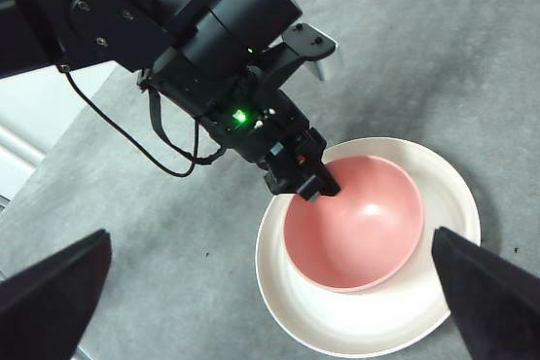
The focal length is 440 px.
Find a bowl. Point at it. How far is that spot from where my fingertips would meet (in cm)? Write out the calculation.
Where the fingertips would meet: pixel (274, 242), depth ≈ 12.3 cm
Bowl: pixel (351, 235), depth ≈ 40.4 cm
Forward = object depth − fingertip depth = 40.4 − 12.3 = 28.1 cm
Right of the fingertips ≈ 7.3 cm
Down from the fingertips ≈ 6.2 cm
Total distance = √(forward² + right² + down²) = √(28.1² + 7.3² + 6.2²) = 29.7 cm
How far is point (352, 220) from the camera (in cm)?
41.2
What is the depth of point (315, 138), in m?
0.362
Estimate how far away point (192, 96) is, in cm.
30.6
